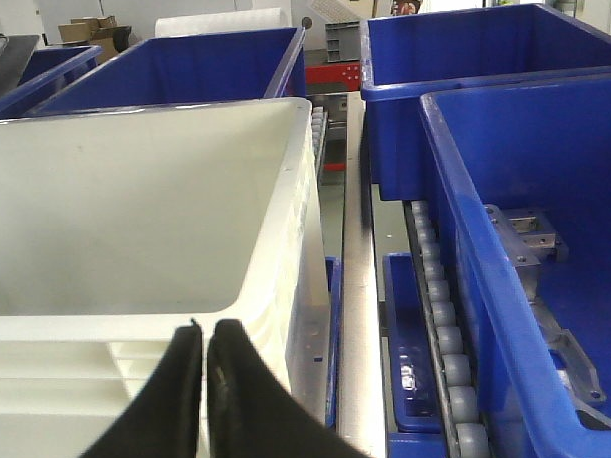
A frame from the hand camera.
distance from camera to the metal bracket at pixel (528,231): 57.9 cm
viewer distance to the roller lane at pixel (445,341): 47.5 cm
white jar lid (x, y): white jar lid not found
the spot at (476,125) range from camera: 58.3 cm
